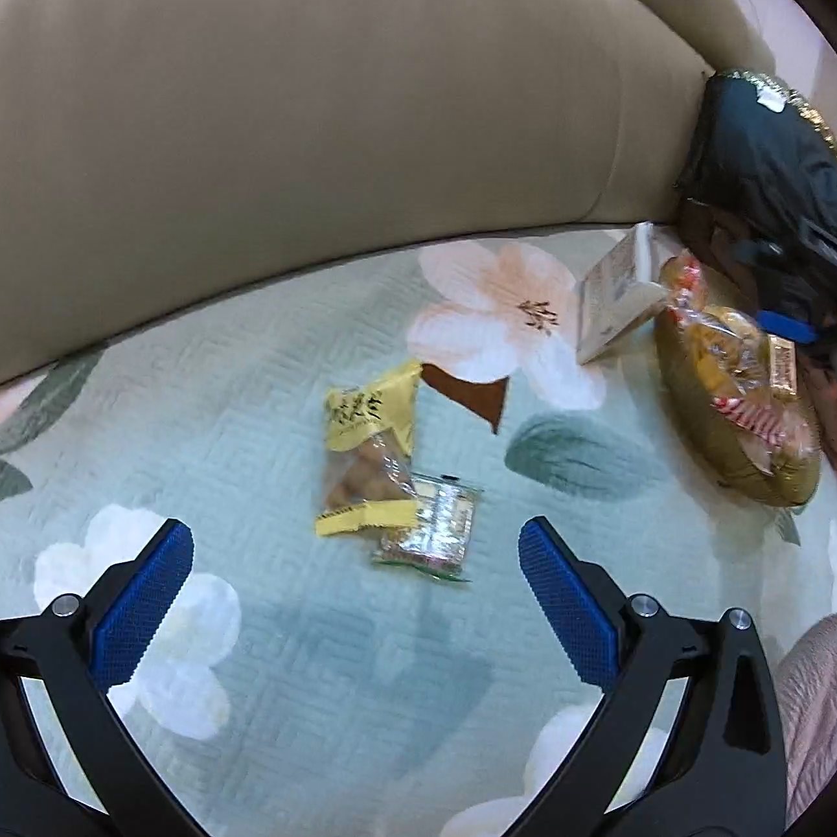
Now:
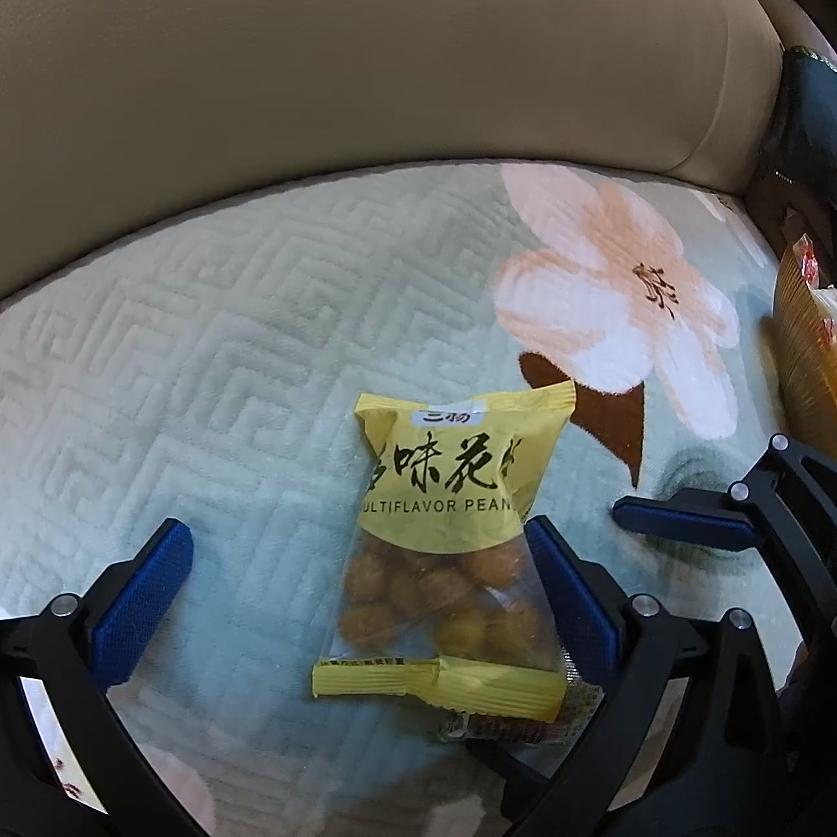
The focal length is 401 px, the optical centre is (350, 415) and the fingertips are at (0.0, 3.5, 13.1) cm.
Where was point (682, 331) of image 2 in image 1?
[556, 343]
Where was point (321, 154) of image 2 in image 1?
[307, 251]
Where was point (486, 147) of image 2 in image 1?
[416, 234]
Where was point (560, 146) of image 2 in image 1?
[473, 223]
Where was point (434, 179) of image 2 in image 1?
[376, 266]
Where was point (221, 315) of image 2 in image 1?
[257, 347]
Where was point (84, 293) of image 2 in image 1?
[177, 334]
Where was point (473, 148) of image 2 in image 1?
[406, 237]
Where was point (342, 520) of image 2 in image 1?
[319, 446]
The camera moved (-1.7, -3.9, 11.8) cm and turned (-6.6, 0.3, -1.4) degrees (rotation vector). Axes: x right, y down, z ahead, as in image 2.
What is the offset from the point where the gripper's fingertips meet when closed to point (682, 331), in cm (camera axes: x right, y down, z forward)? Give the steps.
Match in image 1: (556, 343)
Lens distortion: too large to triangulate
Depth by eye ≈ 15.6 cm
Right of the camera ≈ 17.9 cm
Down from the camera ≈ -4.5 cm
From the fingertips = (right, down, depth) - fingertips = (17.9, -4.5, 15.6) - (0.0, 3.5, 13.1) = (17.9, -8.0, 2.5) cm
If I closed now, would that point be between the fingertips? no
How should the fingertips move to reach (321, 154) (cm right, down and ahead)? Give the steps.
Match in image 1: (307, 251)
Lens distortion: too large to triangulate
Depth by eye ≈ 14.1 cm
Right of the camera ≈ -1.2 cm
Down from the camera ≈ -10.9 cm
From the fingertips = (right, down, depth) - fingertips = (-1.2, -10.9, 14.1) - (0.0, 3.5, 13.1) = (-1.2, -14.4, 1.0) cm
If I closed now, would that point be between the fingertips? no
